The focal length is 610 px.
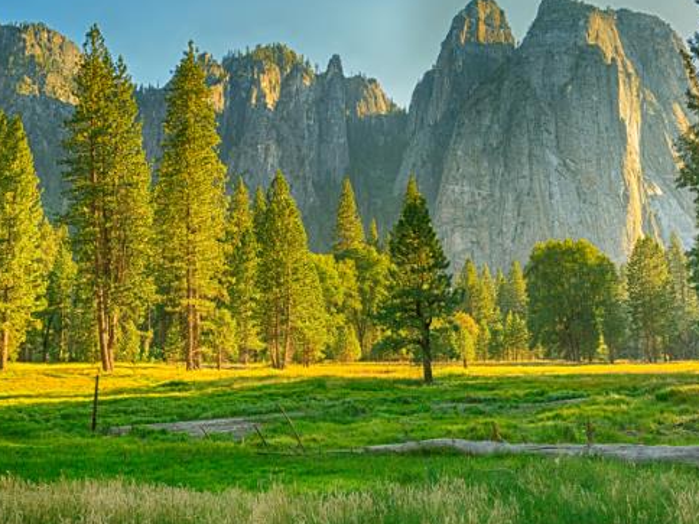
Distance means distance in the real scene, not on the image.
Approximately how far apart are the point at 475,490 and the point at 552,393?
1027 inches

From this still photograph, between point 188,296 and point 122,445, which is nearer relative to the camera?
point 122,445

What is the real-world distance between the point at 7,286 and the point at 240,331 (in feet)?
75.3

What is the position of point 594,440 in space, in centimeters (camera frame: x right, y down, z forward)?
(638, 465, 1576)

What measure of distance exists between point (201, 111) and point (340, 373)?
24100 millimetres

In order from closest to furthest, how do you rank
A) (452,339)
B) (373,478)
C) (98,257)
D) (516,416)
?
(373,478), (516,416), (98,257), (452,339)

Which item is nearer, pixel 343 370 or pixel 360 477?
pixel 360 477

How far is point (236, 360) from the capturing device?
79594 millimetres

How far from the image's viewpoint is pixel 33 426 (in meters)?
20.3

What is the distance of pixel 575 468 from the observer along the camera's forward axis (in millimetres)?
10107

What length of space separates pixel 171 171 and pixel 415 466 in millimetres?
38684

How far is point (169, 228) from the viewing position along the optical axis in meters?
45.7

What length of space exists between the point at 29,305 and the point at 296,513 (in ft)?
141

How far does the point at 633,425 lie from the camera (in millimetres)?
19648

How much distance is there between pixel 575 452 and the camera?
1276 cm

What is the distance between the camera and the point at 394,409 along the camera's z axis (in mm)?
27008

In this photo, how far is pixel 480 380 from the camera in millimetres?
43321

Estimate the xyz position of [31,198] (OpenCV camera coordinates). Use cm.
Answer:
(-2317, -466, 4477)

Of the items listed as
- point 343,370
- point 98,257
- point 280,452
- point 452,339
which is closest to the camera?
point 280,452

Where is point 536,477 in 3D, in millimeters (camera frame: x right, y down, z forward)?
(2951, 3382, 9584)

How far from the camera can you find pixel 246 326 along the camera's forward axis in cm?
6041

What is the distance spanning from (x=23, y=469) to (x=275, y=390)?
71.9 feet

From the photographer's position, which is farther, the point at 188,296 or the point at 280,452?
the point at 188,296
